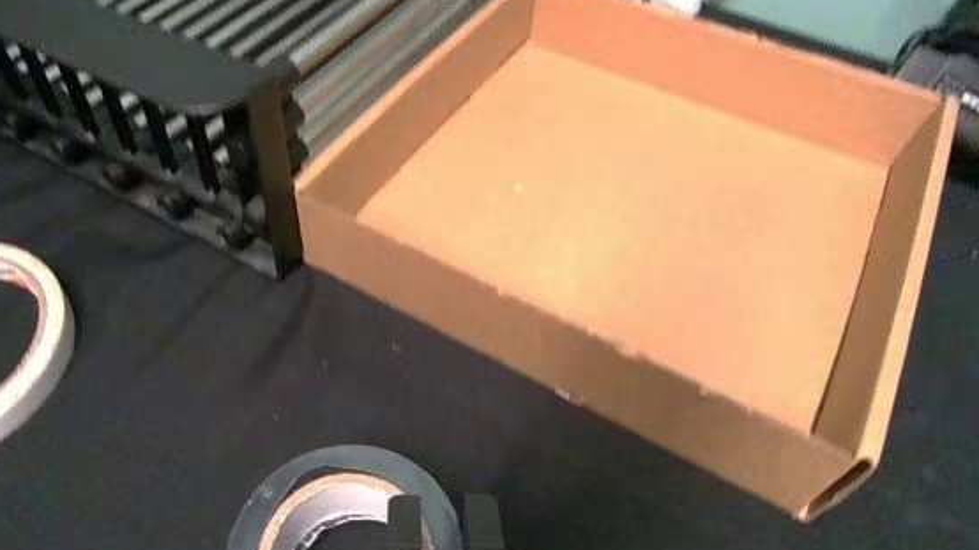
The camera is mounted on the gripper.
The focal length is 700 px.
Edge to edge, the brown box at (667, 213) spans 20.3cm.
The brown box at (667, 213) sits 29.9cm from the camera.
